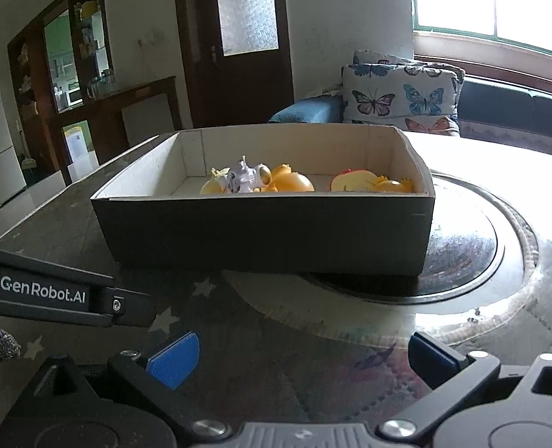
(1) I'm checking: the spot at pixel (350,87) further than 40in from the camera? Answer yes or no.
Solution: Yes.
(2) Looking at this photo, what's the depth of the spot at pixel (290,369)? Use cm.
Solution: Around 17.5cm.
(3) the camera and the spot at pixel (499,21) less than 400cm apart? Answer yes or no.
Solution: Yes.
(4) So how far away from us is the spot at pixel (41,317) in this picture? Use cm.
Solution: Roughly 7.8cm from the viewpoint.
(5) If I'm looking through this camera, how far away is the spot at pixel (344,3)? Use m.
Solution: Maybe 1.610m.
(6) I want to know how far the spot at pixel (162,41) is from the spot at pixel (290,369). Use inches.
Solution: Estimated: 105.0in.
